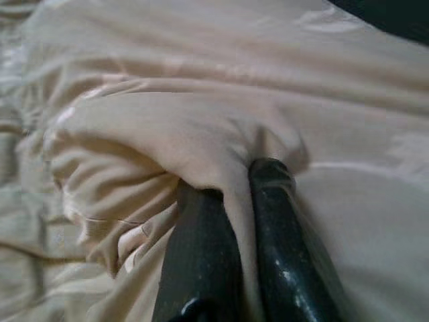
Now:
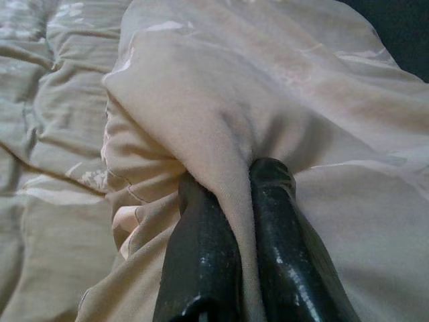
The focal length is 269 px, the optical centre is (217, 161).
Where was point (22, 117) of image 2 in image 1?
[17, 203]
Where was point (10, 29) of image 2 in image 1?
out of view
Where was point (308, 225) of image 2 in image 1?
on the gripper
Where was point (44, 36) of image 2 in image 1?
out of view
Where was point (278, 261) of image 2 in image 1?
on the gripper
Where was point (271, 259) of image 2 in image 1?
on the gripper
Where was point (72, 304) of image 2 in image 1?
out of view
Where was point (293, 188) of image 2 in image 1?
on the gripper
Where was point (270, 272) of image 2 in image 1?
on the gripper
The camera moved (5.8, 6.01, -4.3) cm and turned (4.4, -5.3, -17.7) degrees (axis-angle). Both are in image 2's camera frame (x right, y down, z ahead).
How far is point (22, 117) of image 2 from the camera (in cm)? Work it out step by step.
Match in image 1: (17, 203)
Lens distortion: small
Without the rotation = (17, 203) rotated by (-4.4, 5.3, 17.7) degrees = (46, 165)
Parallax in y = 165 - 117 = 48 px
Pixels from centre = 165 - 161 = 4 px
Depth = (focal length * move down - pixels from centre * move ahead) / parallax = (269 * 6.01 - 4 * (-4.3)) / 48 = (1616.69 - (-17.2)) / 48 = 1633.89 / 48 = 34.0 cm
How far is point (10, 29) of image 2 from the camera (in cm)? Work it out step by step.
Match in image 1: out of view, so can't triangulate
Depth: about 40.1 cm
